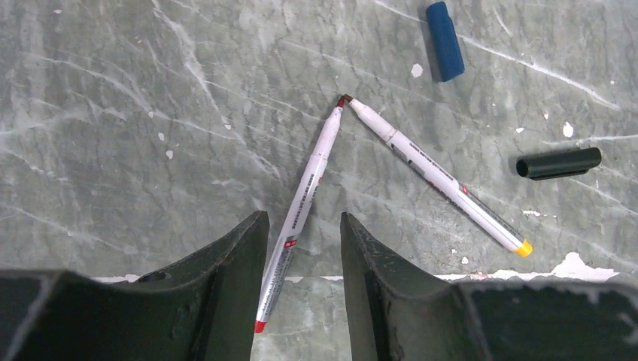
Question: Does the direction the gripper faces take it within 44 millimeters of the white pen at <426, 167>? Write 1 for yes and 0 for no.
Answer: 0

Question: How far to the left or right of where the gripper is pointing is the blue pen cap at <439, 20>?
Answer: Seen from the wrist camera, the blue pen cap at <439, 20> is offset from the fingertips by 7.1 centimeters to the right.

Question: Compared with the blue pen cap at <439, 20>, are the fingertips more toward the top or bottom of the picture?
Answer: The fingertips are closer to the bottom edge than the blue pen cap at <439, 20>.

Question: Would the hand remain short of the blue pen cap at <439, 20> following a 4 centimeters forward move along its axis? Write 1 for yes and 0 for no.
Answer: 1

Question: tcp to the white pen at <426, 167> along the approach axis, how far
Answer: The fingertips would draw level with the white pen at <426, 167> after a forward move of 3.6 centimeters.

